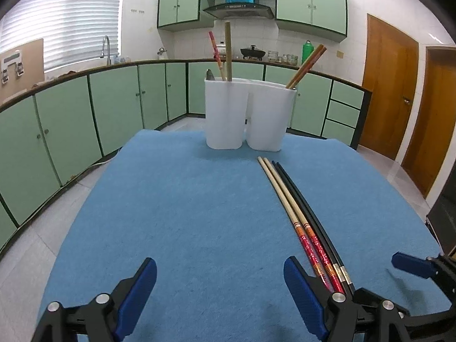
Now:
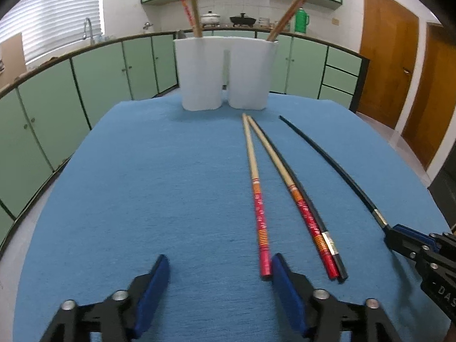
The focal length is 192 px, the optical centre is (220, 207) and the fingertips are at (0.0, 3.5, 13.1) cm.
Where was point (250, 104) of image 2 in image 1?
[267, 146]
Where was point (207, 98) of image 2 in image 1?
[230, 138]
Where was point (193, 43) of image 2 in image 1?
[222, 86]
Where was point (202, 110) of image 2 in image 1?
[224, 149]
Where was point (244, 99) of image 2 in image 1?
[263, 141]
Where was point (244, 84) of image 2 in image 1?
[264, 128]
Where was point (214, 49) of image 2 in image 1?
[240, 93]
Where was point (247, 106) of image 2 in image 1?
[265, 147]
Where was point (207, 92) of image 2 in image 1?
[230, 133]
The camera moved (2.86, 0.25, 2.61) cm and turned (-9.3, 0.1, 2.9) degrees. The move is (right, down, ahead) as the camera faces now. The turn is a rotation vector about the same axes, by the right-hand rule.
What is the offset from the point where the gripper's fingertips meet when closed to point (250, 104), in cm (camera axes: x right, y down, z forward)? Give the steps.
Same point in image 1: (267, 146)
Lens distortion: large, but it mostly cancels out here
Without the rotation = (267, 146) rotated by (9.3, -0.1, -2.9) degrees = (266, 107)
Shift in x = 266 - 250 = 16 px
Pixels from centre = 266 - 220 = 46 px
Depth = (focal length * move right - pixels from centre * move ahead) / shift = (192 * 2.86 - 46 * 2.61) / 16 = (549.12 - 120.06) / 16 = 429.06 / 16 = 26.8 cm
Right of the camera: about 4.8 cm
Down from the camera: about -16.1 cm
From the fingertips = (right, down, depth) - fingertips = (4.8, -16.1, 26.8) - (0.0, 3.5, 13.1) = (4.8, -19.6, 13.7) cm
Between the fingers? no
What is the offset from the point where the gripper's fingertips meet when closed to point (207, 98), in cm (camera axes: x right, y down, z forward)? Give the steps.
Same point in image 1: (230, 138)
Lens distortion: too large to triangulate
Depth by eye: about 25.8 cm
Right of the camera: about -1.9 cm
Down from the camera: about -16.6 cm
From the fingertips = (right, down, depth) - fingertips = (-1.9, -16.6, 25.8) - (0.0, 3.5, 13.1) = (-1.9, -20.1, 12.7) cm
Between the fingers? no
